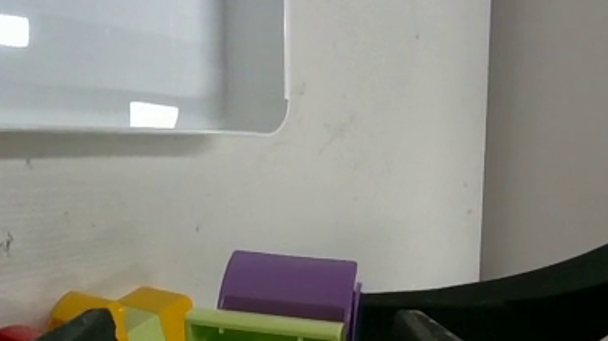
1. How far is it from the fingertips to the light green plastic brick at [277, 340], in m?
Around 0.024 meters to the light green plastic brick at [277, 340].
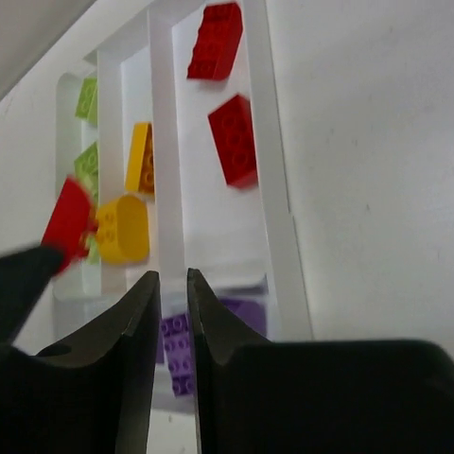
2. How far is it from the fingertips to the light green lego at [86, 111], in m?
Around 0.325 meters to the light green lego at [86, 111].
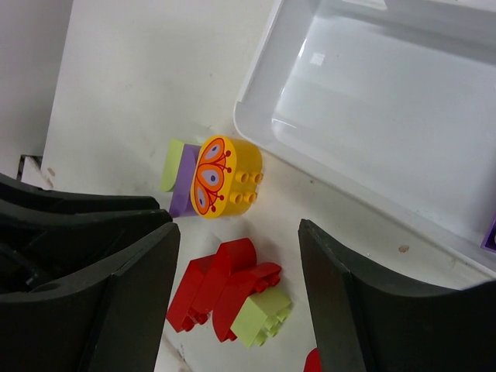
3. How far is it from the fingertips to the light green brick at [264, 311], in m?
Around 0.081 meters to the light green brick at [264, 311].
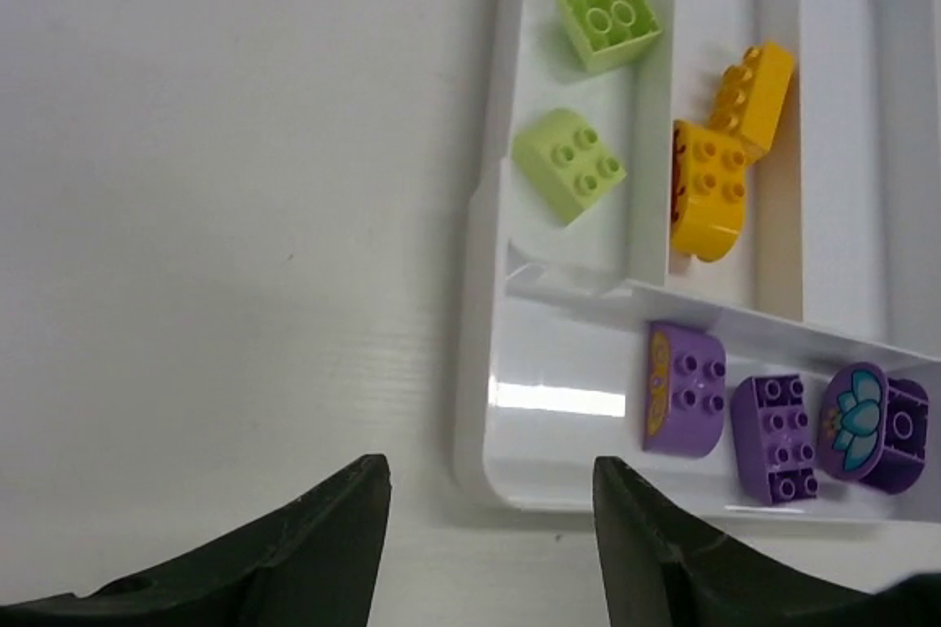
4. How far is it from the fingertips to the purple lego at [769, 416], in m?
Around 0.199 meters to the purple lego at [769, 416].
